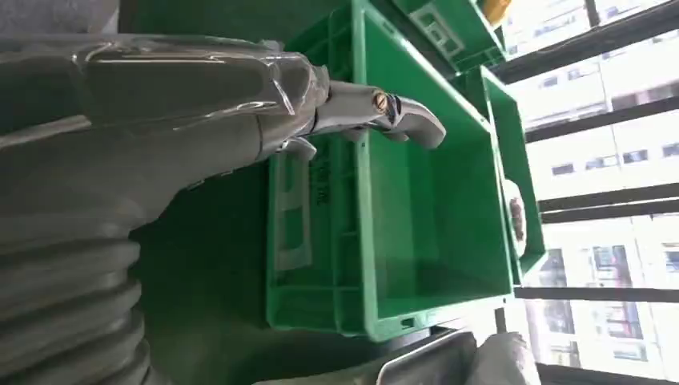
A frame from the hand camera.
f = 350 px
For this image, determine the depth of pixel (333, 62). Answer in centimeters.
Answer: From where the picture was taken, pixel (333, 62) is about 29.4 cm away.
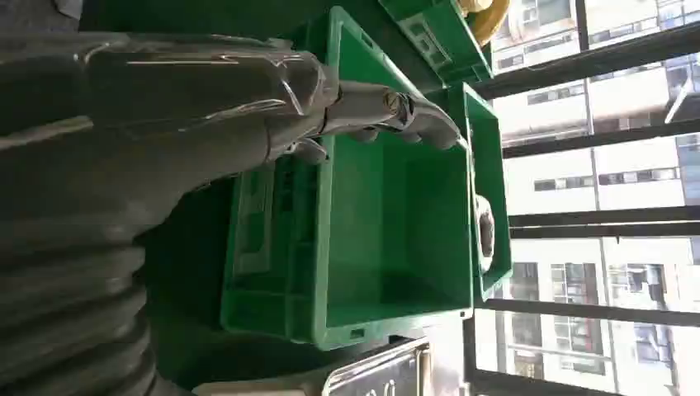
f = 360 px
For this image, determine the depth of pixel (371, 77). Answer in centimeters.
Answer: From where the picture was taken, pixel (371, 77) is about 39.3 cm away.
